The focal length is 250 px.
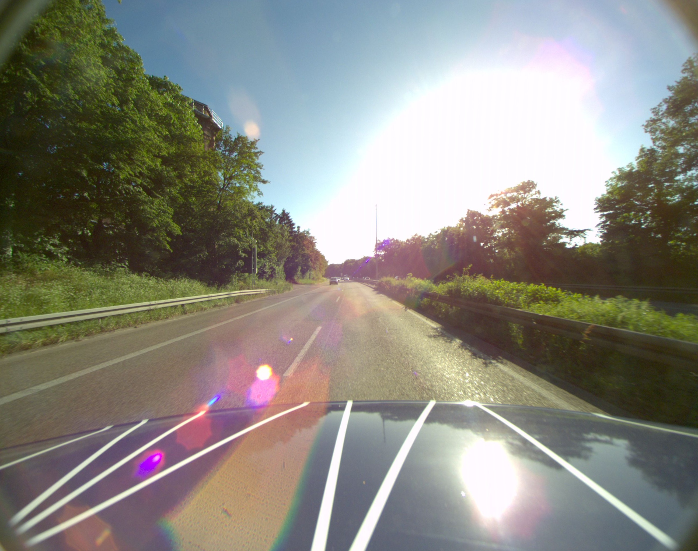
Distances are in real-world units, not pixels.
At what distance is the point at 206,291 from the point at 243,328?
40.9ft

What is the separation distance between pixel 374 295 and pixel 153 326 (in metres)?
14.7

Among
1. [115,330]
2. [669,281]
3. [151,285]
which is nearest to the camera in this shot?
[115,330]

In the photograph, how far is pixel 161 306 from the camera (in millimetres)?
10435

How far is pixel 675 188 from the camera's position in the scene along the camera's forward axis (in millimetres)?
18591

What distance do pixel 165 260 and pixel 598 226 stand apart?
36519 mm

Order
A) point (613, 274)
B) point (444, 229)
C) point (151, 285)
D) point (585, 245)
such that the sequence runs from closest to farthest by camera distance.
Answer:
point (151, 285) < point (613, 274) < point (585, 245) < point (444, 229)

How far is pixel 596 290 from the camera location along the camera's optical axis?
1749 cm

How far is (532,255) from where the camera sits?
29.1 metres

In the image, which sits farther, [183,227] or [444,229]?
[444,229]

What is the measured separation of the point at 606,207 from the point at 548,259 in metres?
8.59

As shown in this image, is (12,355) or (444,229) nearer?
(12,355)

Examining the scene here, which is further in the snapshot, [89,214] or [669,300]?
[669,300]

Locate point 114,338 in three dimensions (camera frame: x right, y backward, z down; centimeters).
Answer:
(-745, -774, 190)

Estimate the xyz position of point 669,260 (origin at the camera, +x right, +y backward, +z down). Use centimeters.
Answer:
(2141, -1645, -118)

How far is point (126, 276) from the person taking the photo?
1431 cm

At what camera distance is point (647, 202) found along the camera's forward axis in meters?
18.0

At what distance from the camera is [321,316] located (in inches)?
417

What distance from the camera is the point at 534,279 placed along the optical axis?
28.2 metres

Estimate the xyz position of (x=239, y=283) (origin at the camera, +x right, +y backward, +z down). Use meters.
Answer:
(-11.10, -24.50, 0.53)

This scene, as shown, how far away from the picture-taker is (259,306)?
49.5 feet

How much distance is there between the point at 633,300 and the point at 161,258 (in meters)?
30.3

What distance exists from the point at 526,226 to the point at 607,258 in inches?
293
